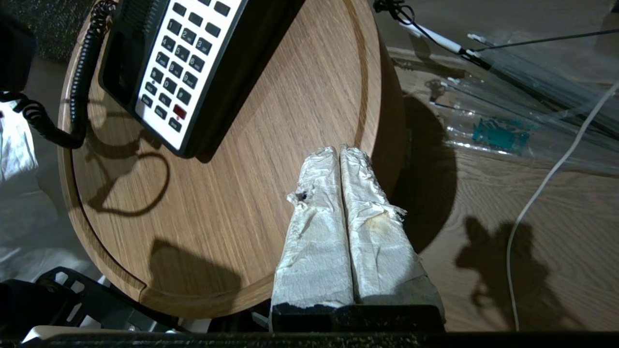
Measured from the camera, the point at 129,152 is 353 mm away.
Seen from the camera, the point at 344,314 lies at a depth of 66 mm.
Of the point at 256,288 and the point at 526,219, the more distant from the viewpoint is the point at 526,219.
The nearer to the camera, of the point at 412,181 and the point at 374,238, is the point at 374,238.
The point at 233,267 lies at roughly 285 mm from the camera.
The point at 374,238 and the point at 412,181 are 772 mm apart.
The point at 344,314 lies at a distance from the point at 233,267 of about 238 mm.
